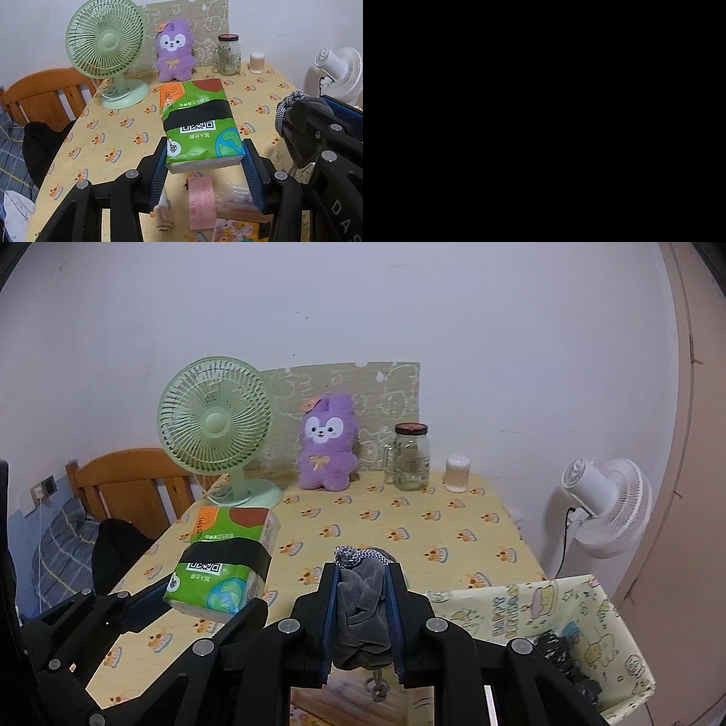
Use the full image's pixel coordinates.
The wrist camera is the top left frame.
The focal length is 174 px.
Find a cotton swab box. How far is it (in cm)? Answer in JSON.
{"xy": [257, 62], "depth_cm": 60.9}
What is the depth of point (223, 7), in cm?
61.3
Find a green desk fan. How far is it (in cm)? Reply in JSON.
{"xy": [107, 49], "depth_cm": 35.5}
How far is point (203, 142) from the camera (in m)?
0.106
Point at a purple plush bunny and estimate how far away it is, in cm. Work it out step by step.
Location: (175, 51)
Endpoints: (156, 52), (192, 48)
Span in the image = sqrt((192 - 156)**2 + (52 - 48)**2) = 36 px
Actual span ~ 12.7 cm
Distance = focal length * actual span / span in the image = 174 * 12.7 / 36 = 61.4 cm
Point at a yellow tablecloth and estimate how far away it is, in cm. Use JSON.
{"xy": [113, 125], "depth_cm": 41.1}
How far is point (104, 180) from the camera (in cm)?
26.4
